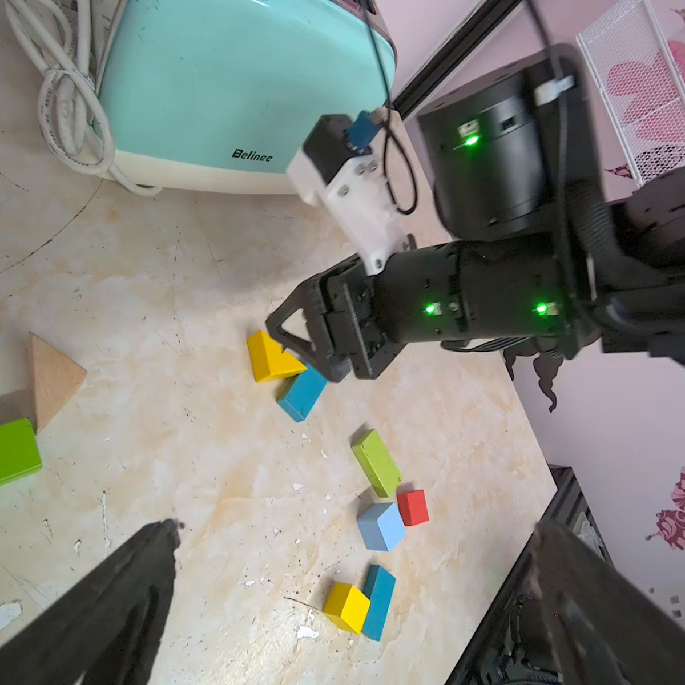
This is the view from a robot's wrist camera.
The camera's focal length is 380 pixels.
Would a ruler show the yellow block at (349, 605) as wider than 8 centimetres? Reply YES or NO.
NO
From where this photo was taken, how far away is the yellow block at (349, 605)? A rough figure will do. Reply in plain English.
The yellow block at (349, 605) lies at roughly 32 centimetres from the camera.
